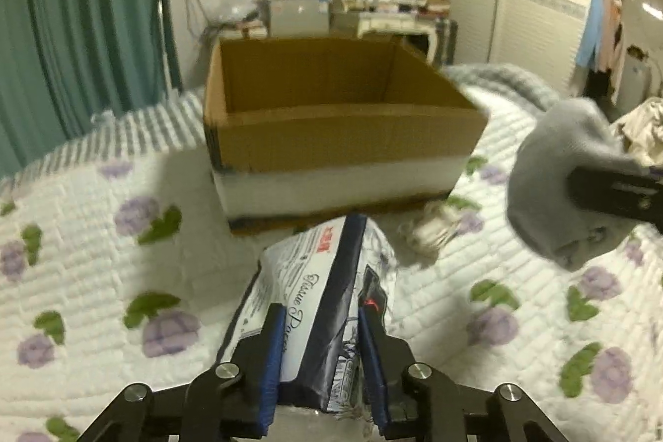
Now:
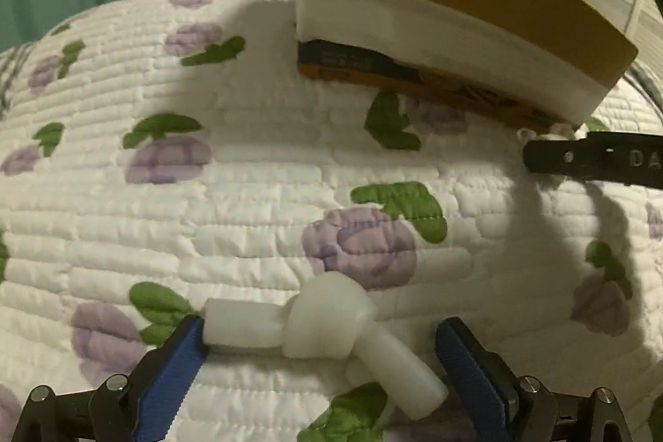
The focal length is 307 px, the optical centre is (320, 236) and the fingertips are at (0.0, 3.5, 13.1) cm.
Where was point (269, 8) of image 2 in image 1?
[184, 159]
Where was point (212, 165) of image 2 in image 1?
[202, 329]
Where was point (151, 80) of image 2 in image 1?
[119, 263]
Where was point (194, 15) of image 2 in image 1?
[126, 185]
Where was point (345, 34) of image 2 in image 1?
[259, 209]
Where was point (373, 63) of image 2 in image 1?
[284, 217]
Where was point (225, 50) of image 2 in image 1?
[168, 224]
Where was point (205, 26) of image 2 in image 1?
[140, 198]
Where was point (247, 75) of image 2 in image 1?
[194, 244]
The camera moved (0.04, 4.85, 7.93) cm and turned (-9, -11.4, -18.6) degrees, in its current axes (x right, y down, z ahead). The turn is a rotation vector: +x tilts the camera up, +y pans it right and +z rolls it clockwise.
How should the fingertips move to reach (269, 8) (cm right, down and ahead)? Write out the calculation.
Match in image 1: (184, 159)
Lens distortion: too large to triangulate
Depth by eye ≈ 22.0 cm
Right of the camera ≈ -4.6 cm
Down from the camera ≈ -20.8 cm
From the fingertips = (right, down, depth) - fingertips = (-4.6, -20.8, 22.0) - (0.0, 3.5, 13.1) = (-4.6, -24.3, 8.9) cm
If I closed now, would that point be between the fingertips? no
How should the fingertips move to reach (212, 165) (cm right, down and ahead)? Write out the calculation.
Match in image 1: (202, 329)
Lens distortion: too large to triangulate
Depth by eye ≈ 15.0 cm
Right of the camera ≈ -5.6 cm
Down from the camera ≈ -3.7 cm
From the fingertips = (right, down, depth) - fingertips = (-5.6, -3.7, 15.0) - (0.0, 3.5, 13.1) = (-5.6, -7.2, 1.9) cm
If I closed now, would that point be between the fingertips? no
